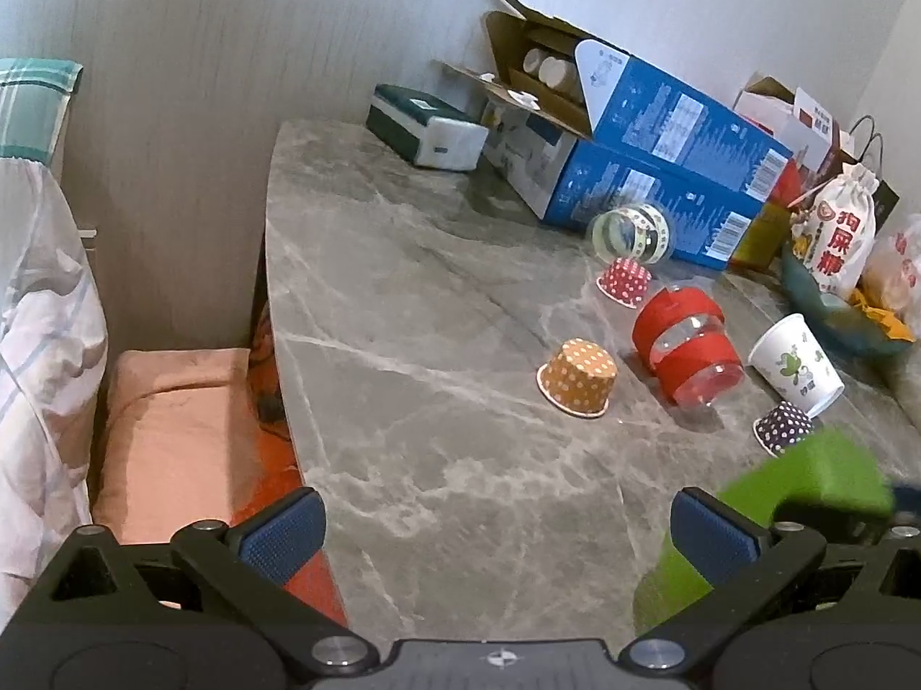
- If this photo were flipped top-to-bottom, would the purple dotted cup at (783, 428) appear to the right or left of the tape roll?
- right
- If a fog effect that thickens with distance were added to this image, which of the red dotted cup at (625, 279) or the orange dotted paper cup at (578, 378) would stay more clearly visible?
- the orange dotted paper cup
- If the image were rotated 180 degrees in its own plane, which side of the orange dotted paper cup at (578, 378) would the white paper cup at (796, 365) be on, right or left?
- left
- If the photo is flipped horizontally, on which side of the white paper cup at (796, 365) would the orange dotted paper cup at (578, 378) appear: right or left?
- right
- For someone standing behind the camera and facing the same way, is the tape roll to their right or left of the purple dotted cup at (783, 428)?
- left
